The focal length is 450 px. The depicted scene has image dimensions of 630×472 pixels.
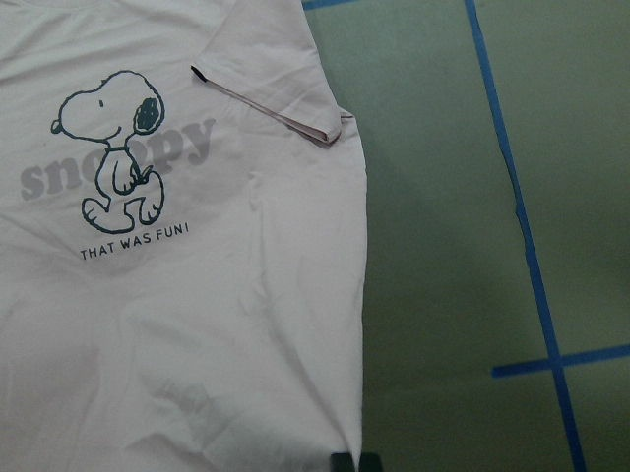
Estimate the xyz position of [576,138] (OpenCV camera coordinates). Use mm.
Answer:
(256, -95, 447)

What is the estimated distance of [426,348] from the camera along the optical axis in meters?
0.424

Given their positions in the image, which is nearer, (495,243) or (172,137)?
(495,243)

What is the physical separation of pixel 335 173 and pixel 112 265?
0.779ft

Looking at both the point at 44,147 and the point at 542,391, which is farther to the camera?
the point at 44,147

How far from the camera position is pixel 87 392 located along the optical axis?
1.343 ft

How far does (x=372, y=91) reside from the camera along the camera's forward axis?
0.467 m

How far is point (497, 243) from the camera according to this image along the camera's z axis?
43.6 centimetres

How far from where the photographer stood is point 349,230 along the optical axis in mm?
392

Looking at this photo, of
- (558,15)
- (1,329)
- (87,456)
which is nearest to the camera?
(87,456)

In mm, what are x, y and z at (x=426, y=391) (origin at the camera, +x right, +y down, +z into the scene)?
(101, 144, 417)

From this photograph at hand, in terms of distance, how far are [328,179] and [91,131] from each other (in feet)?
0.838

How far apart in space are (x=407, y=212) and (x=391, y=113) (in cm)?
10.4

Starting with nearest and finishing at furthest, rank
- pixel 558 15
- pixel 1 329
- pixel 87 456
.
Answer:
pixel 87 456, pixel 1 329, pixel 558 15

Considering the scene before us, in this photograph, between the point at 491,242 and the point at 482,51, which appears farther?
the point at 482,51

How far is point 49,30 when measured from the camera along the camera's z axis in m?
0.498

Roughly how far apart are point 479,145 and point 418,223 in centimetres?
10.1

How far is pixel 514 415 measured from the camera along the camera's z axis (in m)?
0.410

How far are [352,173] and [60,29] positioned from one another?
36.3 centimetres

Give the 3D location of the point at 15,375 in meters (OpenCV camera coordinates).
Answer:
(-0.279, 0.131, 0.420)

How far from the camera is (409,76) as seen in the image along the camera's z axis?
18.42 inches

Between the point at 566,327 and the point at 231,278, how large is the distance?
1.022ft

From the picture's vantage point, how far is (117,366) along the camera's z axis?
40.7cm
